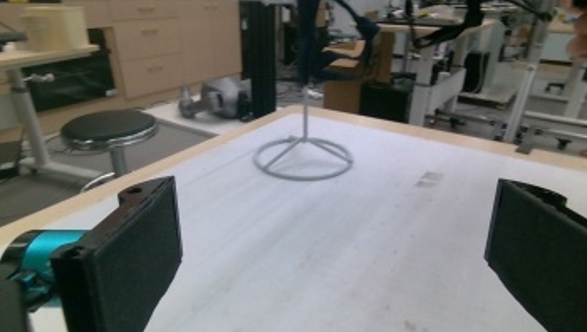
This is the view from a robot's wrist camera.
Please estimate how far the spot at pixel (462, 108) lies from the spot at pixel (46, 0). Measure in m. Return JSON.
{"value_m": 2.76}

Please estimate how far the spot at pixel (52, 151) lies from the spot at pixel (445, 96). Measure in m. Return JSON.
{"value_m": 2.38}

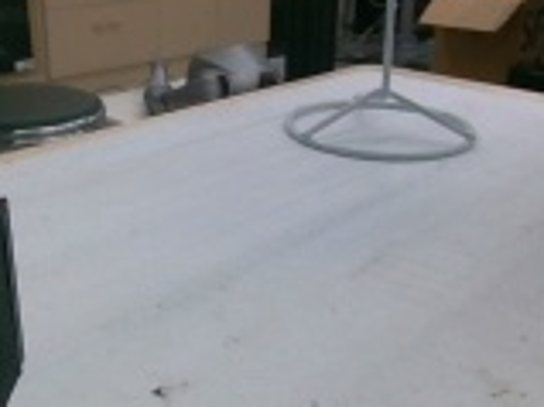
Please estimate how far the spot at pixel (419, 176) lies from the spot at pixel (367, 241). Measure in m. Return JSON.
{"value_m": 0.10}

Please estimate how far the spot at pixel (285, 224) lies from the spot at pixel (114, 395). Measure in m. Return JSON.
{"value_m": 0.16}

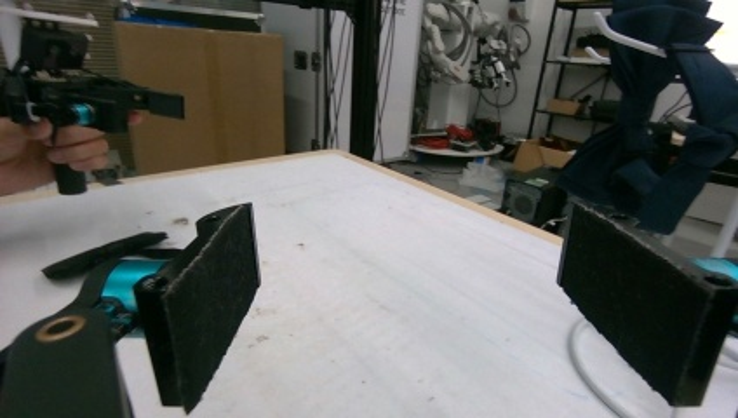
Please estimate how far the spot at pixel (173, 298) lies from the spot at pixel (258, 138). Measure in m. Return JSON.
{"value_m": 2.11}

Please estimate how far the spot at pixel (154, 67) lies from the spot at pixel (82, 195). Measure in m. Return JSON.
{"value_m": 1.42}

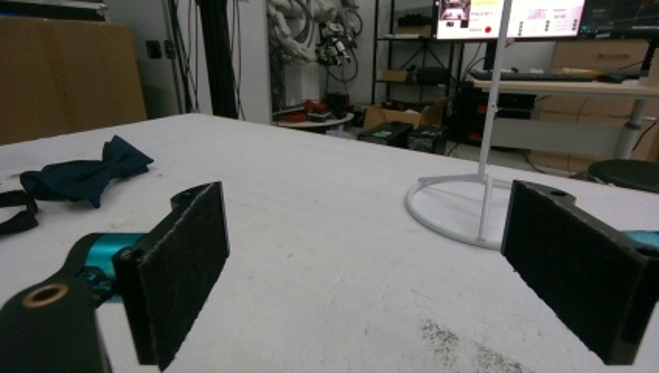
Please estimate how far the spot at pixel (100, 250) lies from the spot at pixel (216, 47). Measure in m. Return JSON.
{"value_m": 1.50}

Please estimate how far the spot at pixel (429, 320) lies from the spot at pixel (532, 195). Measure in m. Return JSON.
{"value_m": 0.11}

